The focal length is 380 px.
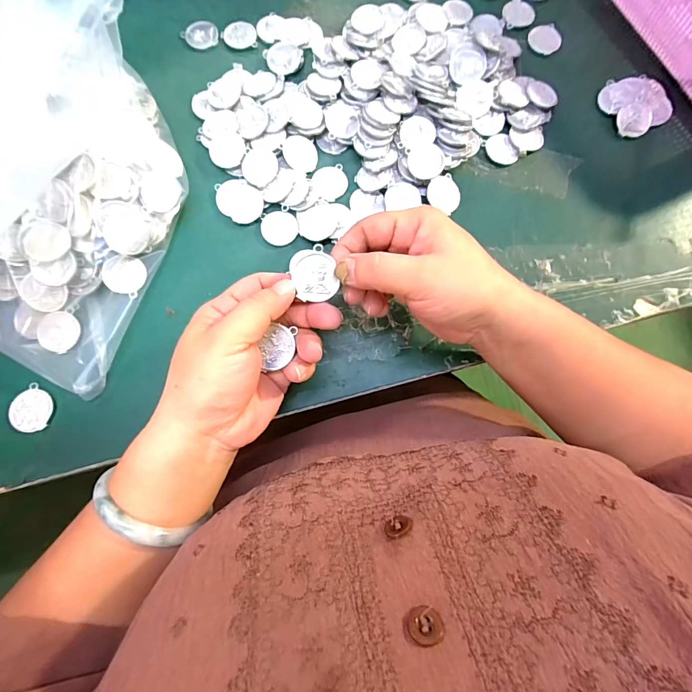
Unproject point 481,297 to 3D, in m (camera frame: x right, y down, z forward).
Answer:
(0.076, -0.027, 0.214)

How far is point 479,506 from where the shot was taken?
176 millimetres

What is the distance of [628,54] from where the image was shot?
352 millimetres

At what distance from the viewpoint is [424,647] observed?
13.7 cm

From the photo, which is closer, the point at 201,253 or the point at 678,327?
the point at 201,253

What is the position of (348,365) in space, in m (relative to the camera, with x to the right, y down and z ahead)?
(0.002, 0.015, 0.288)

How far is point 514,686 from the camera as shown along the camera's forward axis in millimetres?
128

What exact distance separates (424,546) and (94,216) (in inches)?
11.63

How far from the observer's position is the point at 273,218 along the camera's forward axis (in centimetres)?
30.9

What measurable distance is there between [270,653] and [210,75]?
1.365 feet

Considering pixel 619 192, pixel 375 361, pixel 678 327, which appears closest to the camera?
pixel 375 361

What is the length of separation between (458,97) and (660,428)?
290 millimetres

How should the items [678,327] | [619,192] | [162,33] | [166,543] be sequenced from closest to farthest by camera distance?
[166,543]
[619,192]
[162,33]
[678,327]

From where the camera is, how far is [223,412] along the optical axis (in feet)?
0.678

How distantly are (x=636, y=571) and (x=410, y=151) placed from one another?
0.982 feet

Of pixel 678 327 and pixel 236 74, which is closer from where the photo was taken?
pixel 236 74

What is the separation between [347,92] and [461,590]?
0.361 m

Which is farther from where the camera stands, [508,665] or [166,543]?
[166,543]

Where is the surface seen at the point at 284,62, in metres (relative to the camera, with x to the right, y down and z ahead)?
(-0.054, -0.249, 0.336)

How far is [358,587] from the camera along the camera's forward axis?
15.4cm

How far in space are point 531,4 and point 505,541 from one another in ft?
1.501

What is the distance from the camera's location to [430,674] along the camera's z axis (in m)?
0.131

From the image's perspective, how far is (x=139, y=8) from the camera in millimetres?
366
